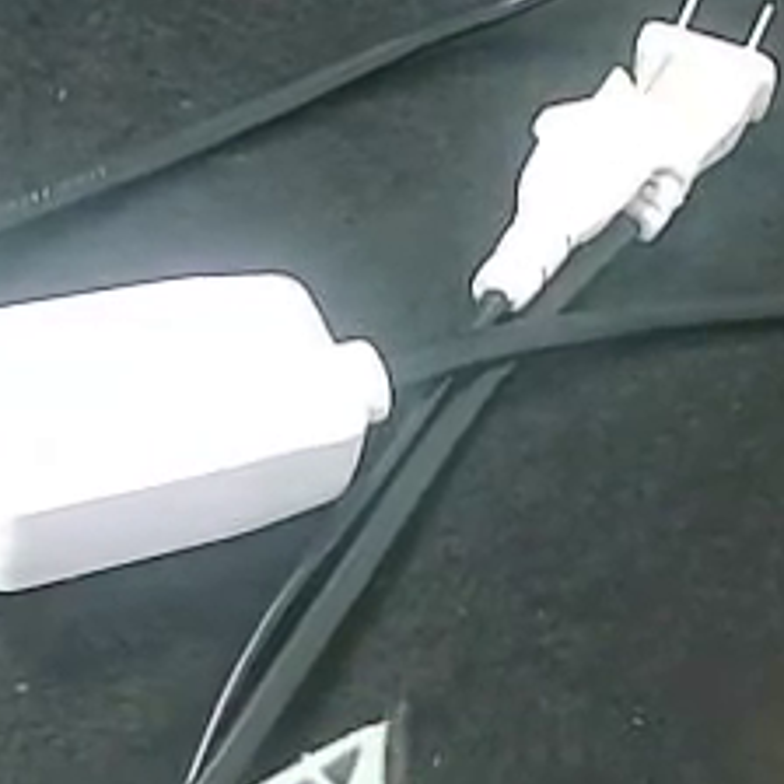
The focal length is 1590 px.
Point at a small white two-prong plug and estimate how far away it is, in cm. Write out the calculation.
Pixel: (631, 138)
Edge pixels: (553, 107), (669, 223)
Span in pixels = √((669 - 553)² + (223 - 107)²) = 164 px
Actual span ≈ 2.6 cm
Depth = focal length · actual span / span in pixels = 1590 · 2.6 / 164 = 25.2 cm
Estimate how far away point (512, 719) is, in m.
0.202
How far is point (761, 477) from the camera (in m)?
0.234
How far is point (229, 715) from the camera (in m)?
0.192
